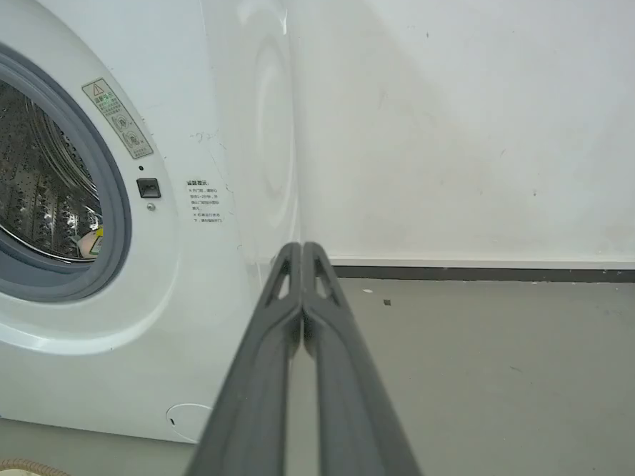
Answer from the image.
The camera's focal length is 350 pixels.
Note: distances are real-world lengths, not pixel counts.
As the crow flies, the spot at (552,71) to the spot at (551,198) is eleven inches.
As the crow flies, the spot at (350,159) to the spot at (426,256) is thirteen inches.
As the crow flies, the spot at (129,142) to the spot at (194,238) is five inches.
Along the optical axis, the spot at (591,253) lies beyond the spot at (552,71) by eight inches.
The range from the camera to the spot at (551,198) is thirty-four inches.
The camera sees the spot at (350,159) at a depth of thirty-three inches.
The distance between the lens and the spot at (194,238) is fifteen inches.
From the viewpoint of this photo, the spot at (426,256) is thirty-eight inches away.
